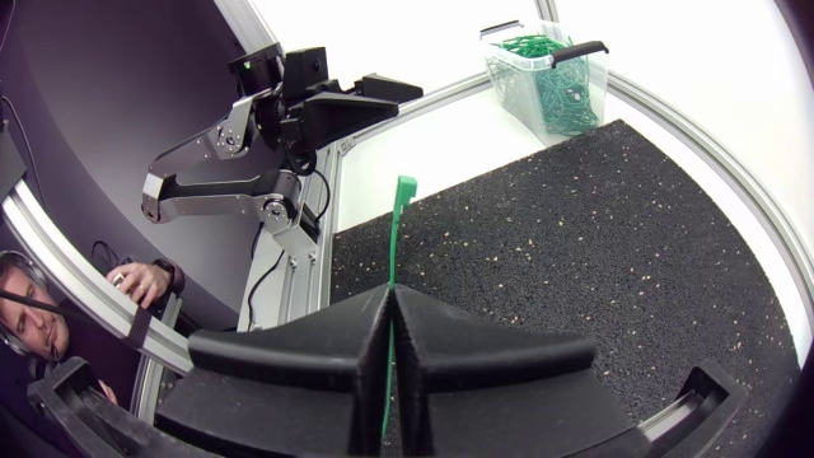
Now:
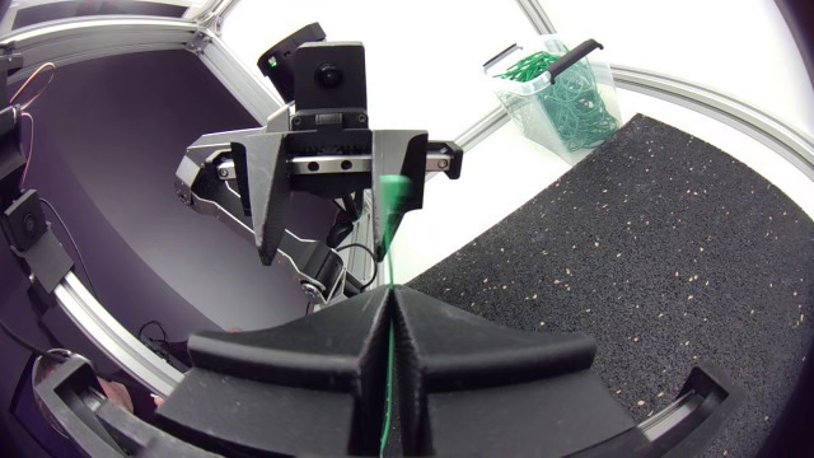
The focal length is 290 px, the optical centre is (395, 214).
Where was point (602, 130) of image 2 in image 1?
[582, 123]
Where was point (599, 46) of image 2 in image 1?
[605, 50]
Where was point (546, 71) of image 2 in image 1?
[549, 55]
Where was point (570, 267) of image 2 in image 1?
[533, 239]
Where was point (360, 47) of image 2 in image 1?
moved
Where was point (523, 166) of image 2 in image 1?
[496, 134]
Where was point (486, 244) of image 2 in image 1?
[450, 200]
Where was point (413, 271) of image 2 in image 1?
[371, 212]
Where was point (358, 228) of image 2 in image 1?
[316, 159]
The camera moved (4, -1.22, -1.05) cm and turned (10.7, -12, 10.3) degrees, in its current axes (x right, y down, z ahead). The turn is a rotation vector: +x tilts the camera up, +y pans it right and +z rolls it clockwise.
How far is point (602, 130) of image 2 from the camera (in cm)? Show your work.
Same point in image 1: (582, 123)
Lens distortion: too large to triangulate
Depth by eye ≈ 37.9 cm
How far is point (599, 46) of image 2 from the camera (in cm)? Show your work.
Same point in image 1: (605, 50)
Lens distortion: too large to triangulate
Depth by eye ≈ 28.7 cm
